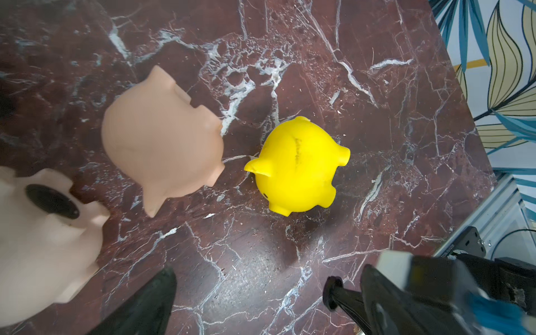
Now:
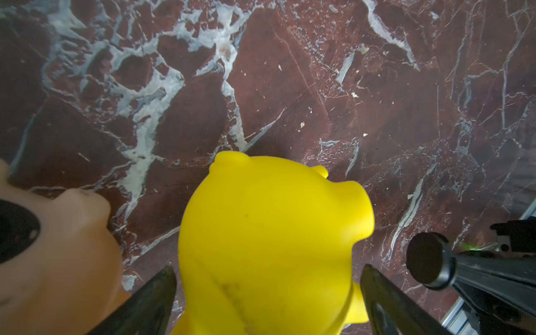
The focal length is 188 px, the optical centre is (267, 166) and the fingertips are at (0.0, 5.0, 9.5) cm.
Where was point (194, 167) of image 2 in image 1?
[252, 127]
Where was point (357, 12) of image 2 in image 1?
[342, 72]
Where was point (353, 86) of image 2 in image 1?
[338, 107]
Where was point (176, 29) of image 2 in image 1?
[255, 64]
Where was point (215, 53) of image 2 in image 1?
[271, 77]
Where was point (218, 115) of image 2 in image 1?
[267, 105]
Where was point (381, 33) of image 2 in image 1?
[355, 84]
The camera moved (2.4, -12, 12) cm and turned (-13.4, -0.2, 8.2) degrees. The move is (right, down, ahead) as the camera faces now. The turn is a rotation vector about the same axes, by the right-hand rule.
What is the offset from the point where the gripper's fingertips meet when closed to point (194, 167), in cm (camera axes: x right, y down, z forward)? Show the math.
Same point in image 1: (252, 127)
Lens distortion: small
Corrected for the turn = (252, 127) rotated by (13.4, 0.2, -8.2) degrees = (242, 81)
Shift in y = 81 - 167 = -86 px
Pixels from centre = 81 - 166 = -85 px
Depth = (focal length · move down - pixels from centre · move ahead) / shift = (188 · (-12) - (-85) · 12) / (-86) = (-2256 - (-1020)) / (-86) = -1236 / (-86) = 14.4 cm
Right of the camera = (x - centre x) · depth / focal length = (194 - 267) · 14.4 / 188 = -5.6 cm
Down from the camera = (y - centre y) · depth / focal length = (167 - 166) · 14.4 / 188 = 0.1 cm
From the fingertips = (right, down, depth) - fingertips = (-5.6, 0.1, 14.4) - (0.0, 5.0, 9.5) = (-5.6, -4.9, 4.9) cm
Would the fingertips close on that exact spot? no
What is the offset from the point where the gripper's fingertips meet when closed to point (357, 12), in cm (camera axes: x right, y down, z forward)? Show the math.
Same point in image 1: (342, 72)
Lens distortion: small
Corrected for the turn = (342, 72) rotated by (13.4, 0.2, -8.2) degrees = (336, -4)
Shift in x = 336 - 357 = -21 px
Pixels from centre = 336 - 267 = 69 px
Depth = (focal length · move right - pixels from centre · move ahead) / shift = (188 · 2.4 - 69 · 12) / (-21) = (451.2 - 828) / (-21) = -376.8 / (-21) = 17.9 cm
Right of the camera ≈ 8.7 cm
Down from the camera ≈ -13.8 cm
From the fingertips = (right, down, depth) - fingertips = (8.7, -13.8, 17.9) - (0.0, 5.0, 9.5) = (8.7, -18.8, 8.4) cm
Would the fingertips close on that exact spot? no
